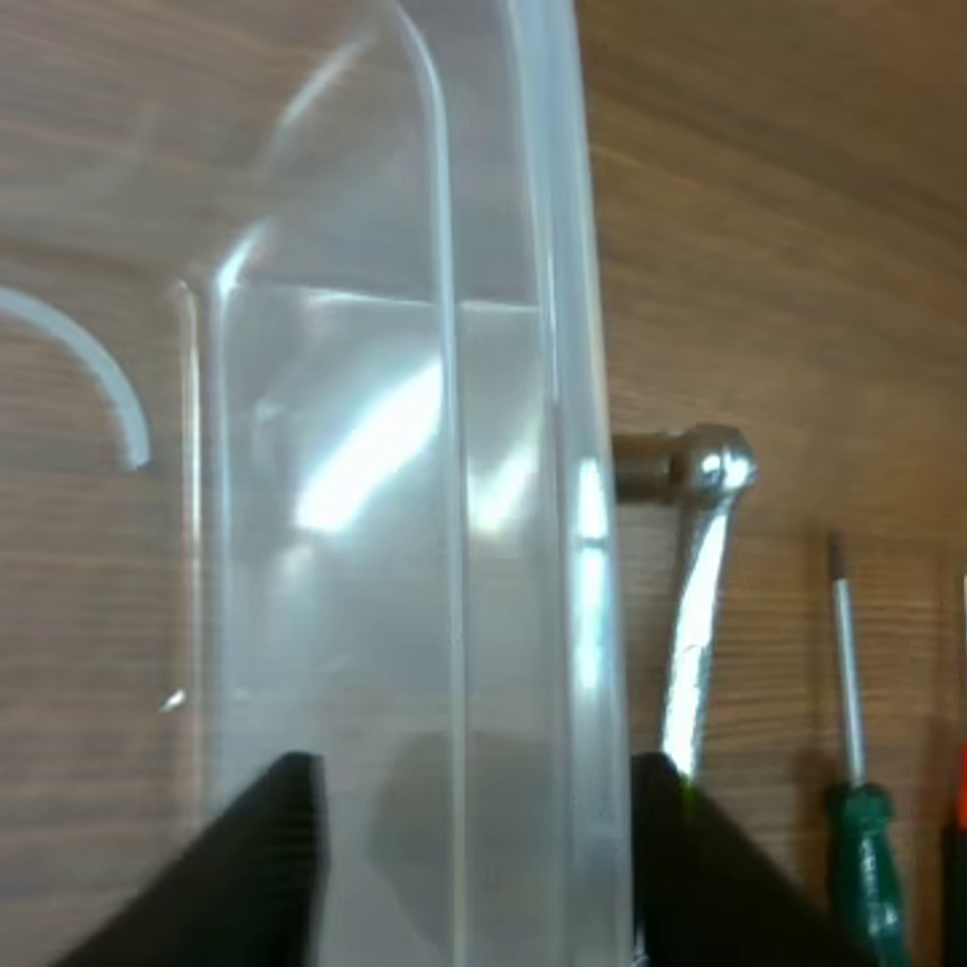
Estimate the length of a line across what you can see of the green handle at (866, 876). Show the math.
True span: about 1.6 cm
Endpoints: (828, 881), (894, 874)
Span in pixels = sqrt((894 - 828)^2 + (881 - 874)^2) = 66 px
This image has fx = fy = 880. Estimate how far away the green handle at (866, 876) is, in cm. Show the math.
Depth = focal length * true span / span in pixels = 880 * 1.6 / 66 = 21.3 cm
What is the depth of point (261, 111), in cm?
16.9
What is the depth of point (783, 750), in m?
0.222
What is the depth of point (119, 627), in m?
0.149
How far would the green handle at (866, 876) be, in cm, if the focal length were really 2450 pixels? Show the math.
Depth = focal length * true span / span in pixels = 2450 * 1.6 / 66 = 59.4 cm
